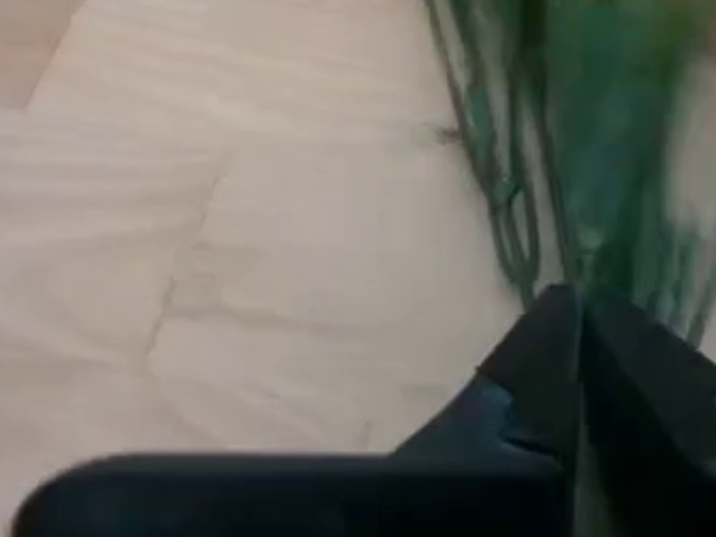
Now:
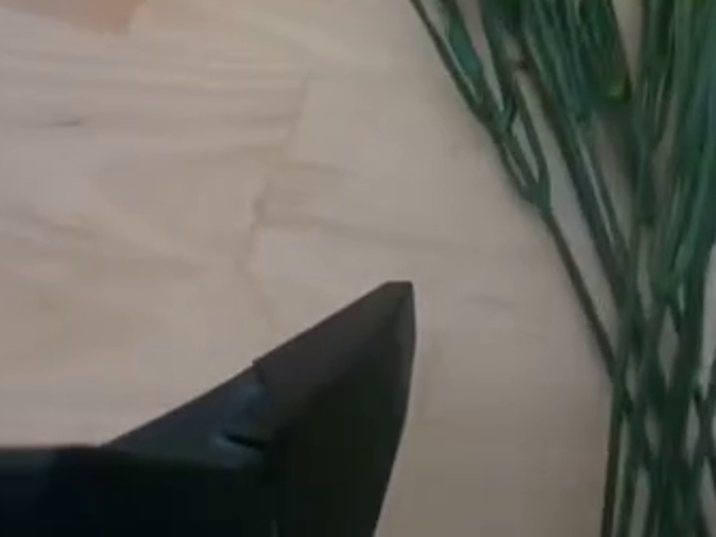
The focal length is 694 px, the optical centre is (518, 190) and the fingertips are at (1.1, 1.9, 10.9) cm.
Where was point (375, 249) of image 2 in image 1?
[299, 338]
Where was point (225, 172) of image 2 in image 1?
[130, 258]
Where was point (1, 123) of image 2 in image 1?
out of view
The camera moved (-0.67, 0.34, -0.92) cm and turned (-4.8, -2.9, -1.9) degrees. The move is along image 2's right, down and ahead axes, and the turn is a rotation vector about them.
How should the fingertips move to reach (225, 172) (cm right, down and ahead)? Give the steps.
Match in image 1: (130, 258)
Lens distortion: small
Corrected for the turn = (130, 258) rotated by (4.8, 2.9, 1.9) degrees = (175, 187)
Parallax in x = 175 - 225 = -50 px
Pixels from centre = 175 - 518 = -343 px
Depth = (focal length * move right - pixels from centre * move ahead) / parallax = (694 * (-0.67) - (-343) * (-0.92)) / (-50) = (-464.98 - 315.56) / (-50) = -780.54 / (-50) = 15.6 cm
Right of the camera = (x - centre x) * depth / focal length = (225 - 518) * 15.6 / 694 = -6.6 cm
Down from the camera = (y - centre y) * depth / focal length = (172 - 190) * 15.6 / 694 = -0.4 cm
Offset = (right, down, depth) - fingertips = (-6.6, -0.4, 15.6) - (1.1, 1.9, 10.9) = (-7.7, -2.3, 4.7) cm
Is that point where the fingertips would close? no
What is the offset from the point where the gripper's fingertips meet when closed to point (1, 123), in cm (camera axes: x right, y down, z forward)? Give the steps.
Match in image 1: out of view, so can't triangulate
Depth: about 15.7 cm
Right of the camera: about -11.9 cm
Down from the camera: about -1.5 cm
Offset = (right, down, depth) - fingertips = (-11.9, -1.5, 15.7) - (1.1, 1.9, 10.9) = (-13.0, -3.4, 4.8) cm
Is that point where the fingertips would close? no
